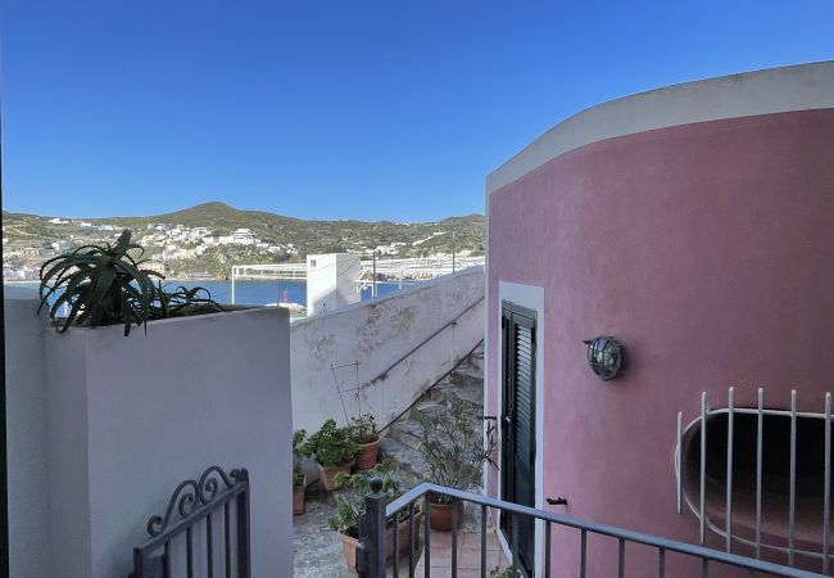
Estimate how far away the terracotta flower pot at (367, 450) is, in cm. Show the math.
Endpoints: (372, 436), (367, 469)
Actual size ≈ 38.0 cm
Size in pixels = √((372 - 367)² + (469 - 436)²) = 33 px
Focal length ≈ 480 px
Distance = focal length × actual size / size in pixels = 480 × 38.0 / 33 = 552.7 cm
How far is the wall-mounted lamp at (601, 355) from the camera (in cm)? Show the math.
Endpoints: (604, 335), (604, 381)
Actual size ≈ 20.9 cm
Size in pixels = 381 - 335 = 46 px
Distance = focal length × actual size / size in pixels = 480 × 20.9 / 46 = 218.1 cm
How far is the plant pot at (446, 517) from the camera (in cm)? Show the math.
Endpoints: (429, 517), (463, 517)
Actual size ≈ 29.3 cm
Size in pixels = 463 - 429 = 34 px
Distance = focal length × actual size / size in pixels = 480 × 29.3 / 34 = 413.6 cm
